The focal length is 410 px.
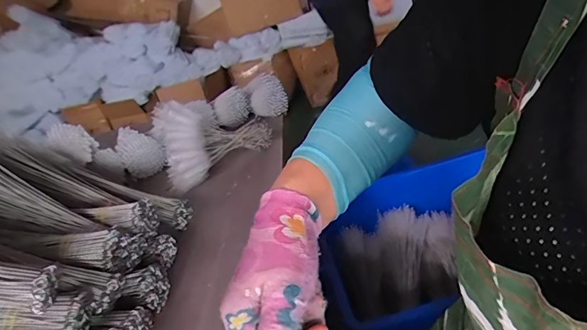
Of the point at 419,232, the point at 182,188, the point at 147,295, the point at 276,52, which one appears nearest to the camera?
the point at 147,295

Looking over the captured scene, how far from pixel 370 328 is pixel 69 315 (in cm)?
40.0

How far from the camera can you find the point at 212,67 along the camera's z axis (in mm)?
2468

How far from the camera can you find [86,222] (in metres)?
0.501

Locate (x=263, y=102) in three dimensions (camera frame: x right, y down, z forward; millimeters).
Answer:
(-69, -141, 932)

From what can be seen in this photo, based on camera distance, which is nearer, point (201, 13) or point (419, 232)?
point (419, 232)

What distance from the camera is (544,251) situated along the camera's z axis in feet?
0.712

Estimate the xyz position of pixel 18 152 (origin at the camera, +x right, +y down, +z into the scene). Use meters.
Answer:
(-0.413, -0.019, 0.617)

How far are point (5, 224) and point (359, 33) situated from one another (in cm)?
162.7

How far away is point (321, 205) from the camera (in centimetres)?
32.4

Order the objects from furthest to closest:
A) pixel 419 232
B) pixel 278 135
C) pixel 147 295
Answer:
pixel 419 232 → pixel 278 135 → pixel 147 295

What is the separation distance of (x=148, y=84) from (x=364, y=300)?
2.385 m

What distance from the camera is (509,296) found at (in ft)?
0.566

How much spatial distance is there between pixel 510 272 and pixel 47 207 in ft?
1.734

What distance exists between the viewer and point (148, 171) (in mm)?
824

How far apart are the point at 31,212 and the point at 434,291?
28.50 inches

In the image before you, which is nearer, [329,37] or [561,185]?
[561,185]

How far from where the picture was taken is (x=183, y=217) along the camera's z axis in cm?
60.2

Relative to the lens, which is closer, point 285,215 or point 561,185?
point 561,185

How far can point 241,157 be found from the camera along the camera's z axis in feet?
2.542

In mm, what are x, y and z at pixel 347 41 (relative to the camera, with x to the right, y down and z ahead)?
(235, -541, 1797)

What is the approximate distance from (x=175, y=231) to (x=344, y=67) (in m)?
1.413

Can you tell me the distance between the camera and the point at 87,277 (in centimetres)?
42.0
